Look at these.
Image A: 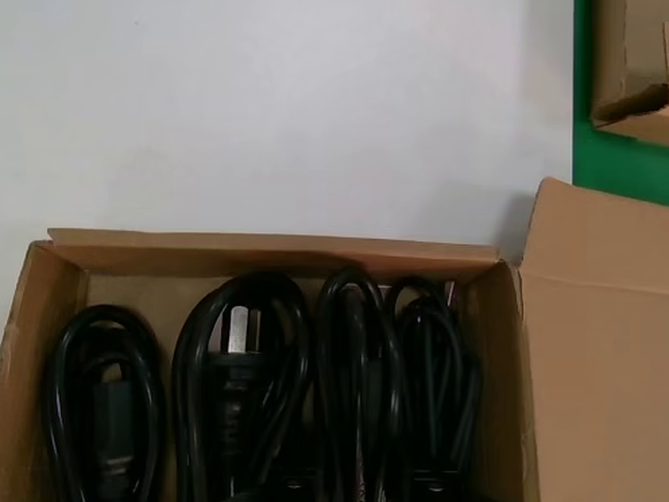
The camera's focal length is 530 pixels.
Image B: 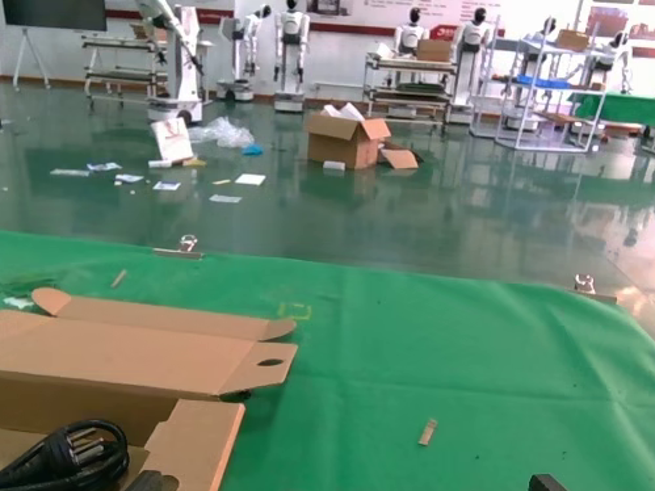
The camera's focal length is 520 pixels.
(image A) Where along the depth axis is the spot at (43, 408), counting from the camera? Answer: 8.1 inches
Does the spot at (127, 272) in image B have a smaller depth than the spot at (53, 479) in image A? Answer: no
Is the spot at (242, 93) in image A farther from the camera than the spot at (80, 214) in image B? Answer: no
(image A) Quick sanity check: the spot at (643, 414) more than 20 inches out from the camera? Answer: no
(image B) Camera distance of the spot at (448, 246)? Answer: 114.4 inches
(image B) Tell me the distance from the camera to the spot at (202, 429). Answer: 13.7 inches
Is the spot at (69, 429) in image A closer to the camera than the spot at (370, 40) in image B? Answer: yes
